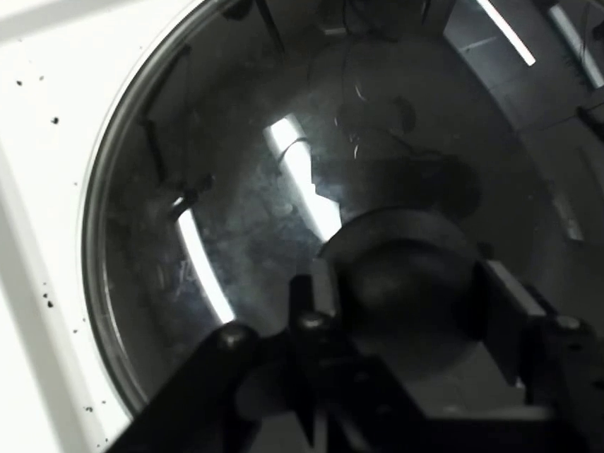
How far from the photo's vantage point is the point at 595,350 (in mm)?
113

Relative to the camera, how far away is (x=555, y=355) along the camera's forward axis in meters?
0.112

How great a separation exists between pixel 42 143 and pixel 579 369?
35.1 centimetres

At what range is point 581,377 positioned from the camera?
98 mm

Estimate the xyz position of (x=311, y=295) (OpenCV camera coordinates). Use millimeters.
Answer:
(3, 19, 143)

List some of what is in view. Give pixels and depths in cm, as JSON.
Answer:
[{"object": "dark round knob", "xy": [409, 259], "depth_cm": 15.7}]

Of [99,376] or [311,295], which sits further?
[99,376]

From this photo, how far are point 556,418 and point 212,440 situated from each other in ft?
0.210

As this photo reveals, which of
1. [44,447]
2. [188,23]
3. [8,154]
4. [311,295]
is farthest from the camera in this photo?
[44,447]

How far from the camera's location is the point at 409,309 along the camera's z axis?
0.503 feet

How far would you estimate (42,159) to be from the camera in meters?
0.354

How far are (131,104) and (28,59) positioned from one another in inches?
6.77

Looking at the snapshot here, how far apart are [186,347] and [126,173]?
8.2cm

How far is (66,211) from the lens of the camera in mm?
357

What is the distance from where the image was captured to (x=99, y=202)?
0.225 meters

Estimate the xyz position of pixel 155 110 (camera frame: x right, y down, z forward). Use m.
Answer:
(-0.064, -0.051, 0.229)

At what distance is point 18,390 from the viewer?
0.381 meters

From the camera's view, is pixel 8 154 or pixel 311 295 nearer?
pixel 311 295
